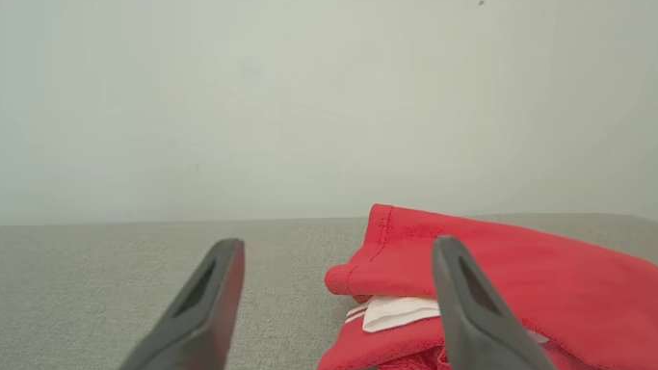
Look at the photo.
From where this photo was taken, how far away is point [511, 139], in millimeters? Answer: Estimated at 608 millimeters.
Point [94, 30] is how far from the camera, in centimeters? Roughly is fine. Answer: Depth: 60 centimeters.
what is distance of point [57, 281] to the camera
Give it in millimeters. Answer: Roughly 400 millimeters from the viewpoint.
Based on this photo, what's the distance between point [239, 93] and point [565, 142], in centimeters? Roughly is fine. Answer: Somewhere around 42 centimeters.
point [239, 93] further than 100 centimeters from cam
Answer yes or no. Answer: No.
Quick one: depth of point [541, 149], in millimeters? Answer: Looks like 609 millimeters.
